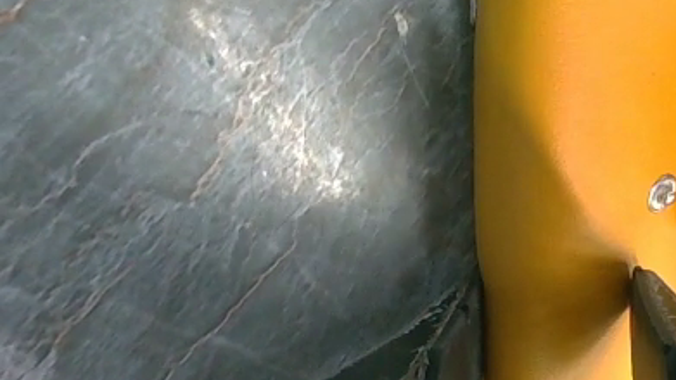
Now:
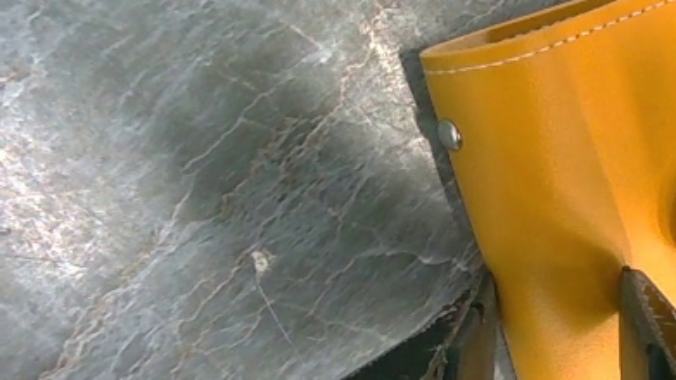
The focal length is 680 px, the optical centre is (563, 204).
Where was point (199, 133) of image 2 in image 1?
out of view
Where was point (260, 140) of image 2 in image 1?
out of view
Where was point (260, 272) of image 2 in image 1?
[402, 35]
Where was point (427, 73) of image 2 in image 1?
moved
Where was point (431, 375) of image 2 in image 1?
on the gripper
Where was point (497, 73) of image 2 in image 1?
moved
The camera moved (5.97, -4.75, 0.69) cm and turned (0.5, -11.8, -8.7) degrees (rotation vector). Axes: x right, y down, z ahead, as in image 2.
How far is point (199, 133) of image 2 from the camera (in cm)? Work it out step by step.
In image 1: out of view, so can't triangulate
Depth ≈ 11.9 cm
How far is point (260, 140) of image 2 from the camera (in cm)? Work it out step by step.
In image 1: out of view, so can't triangulate
Depth ≈ 12.4 cm
